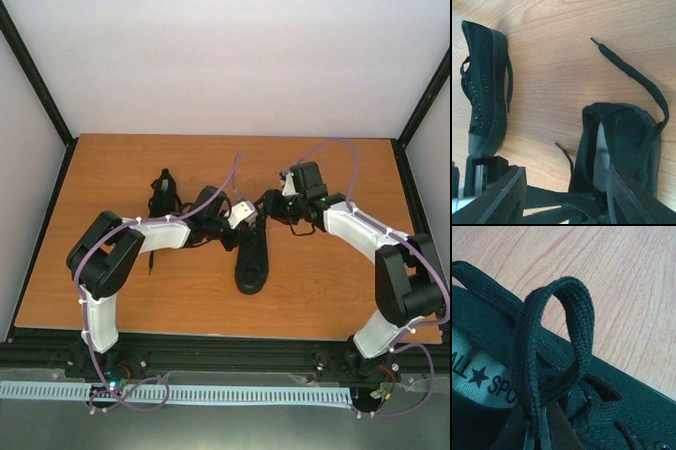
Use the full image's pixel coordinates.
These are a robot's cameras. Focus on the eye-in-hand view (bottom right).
Q: What's the horizontal offset of the pale insole @ 454,357 from the tool tip in this view?
A: 33 millimetres to the left
Q: Distance the end effector must still advance to draw even with the pale insole @ 454,357?
A: 13 millimetres
Q: Up or down in my own frame, to aim at the pale insole @ 454,357?
A: Up
